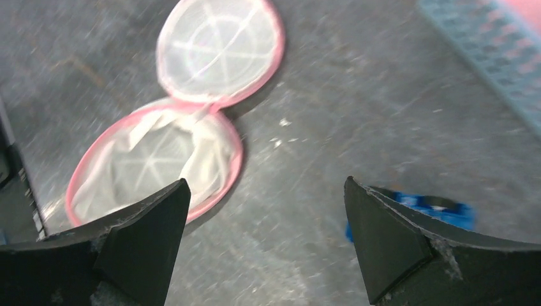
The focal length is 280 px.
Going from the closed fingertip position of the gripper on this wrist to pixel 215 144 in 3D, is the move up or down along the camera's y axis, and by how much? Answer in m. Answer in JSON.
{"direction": "up", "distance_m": 0.027}

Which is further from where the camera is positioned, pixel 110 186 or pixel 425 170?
pixel 110 186

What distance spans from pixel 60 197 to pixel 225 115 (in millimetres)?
262

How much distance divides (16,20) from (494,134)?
2.288ft

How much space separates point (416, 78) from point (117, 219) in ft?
0.969

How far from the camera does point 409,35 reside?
0.290m

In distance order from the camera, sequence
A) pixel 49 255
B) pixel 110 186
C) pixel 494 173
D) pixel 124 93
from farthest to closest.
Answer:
pixel 124 93 > pixel 110 186 > pixel 494 173 > pixel 49 255

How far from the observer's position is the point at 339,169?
28.7 centimetres

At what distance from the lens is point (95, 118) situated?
38.3cm

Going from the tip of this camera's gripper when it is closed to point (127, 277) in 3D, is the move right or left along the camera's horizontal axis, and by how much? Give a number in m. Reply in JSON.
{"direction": "left", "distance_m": 0.042}

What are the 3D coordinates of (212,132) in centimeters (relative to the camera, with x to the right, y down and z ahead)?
(-5.9, -2.2, 29.1)

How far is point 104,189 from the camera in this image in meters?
0.345

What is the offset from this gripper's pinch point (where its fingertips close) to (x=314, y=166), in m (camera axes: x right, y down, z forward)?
(0.050, -0.003, 0.145)

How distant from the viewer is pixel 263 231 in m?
0.298

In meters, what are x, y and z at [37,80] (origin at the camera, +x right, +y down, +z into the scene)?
(-0.360, -0.115, 0.425)

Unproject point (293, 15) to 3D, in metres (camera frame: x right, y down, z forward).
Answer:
(0.030, -0.166, 0.329)

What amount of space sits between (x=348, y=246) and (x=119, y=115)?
33.2cm

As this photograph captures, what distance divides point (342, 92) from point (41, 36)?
0.482 metres

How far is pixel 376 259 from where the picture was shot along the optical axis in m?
0.105

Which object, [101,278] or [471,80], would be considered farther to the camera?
[471,80]

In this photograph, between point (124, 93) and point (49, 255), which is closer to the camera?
point (49, 255)

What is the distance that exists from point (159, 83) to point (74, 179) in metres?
0.158

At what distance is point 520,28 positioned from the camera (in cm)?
19.5

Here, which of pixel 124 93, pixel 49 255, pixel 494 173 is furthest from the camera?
pixel 124 93

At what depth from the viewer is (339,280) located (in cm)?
27.1

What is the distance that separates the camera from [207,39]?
34.9 cm

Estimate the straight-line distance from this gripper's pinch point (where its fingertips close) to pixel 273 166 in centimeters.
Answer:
15.7
